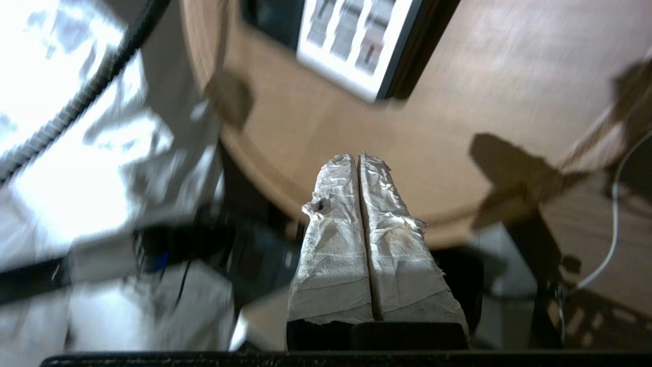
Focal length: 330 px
How far back is the surface at x=60, y=88 relative to the surface at x=568, y=34, as seen by the camera? (in mm)
368
Which is farther out, the surface at x=518, y=55 or the surface at x=439, y=96?
surface at x=439, y=96
Report the depth value at the surface at x=379, y=283. (in mm)
76
From the camera, how far is the surface at x=148, y=172? (in mm)
682
What's the spatial distance between the surface at x=148, y=172 and the surface at x=60, y=88? (in mm)
208
Quick check: how far is the surface at x=568, y=34 from the surface at x=379, y=283? (in mm)
182
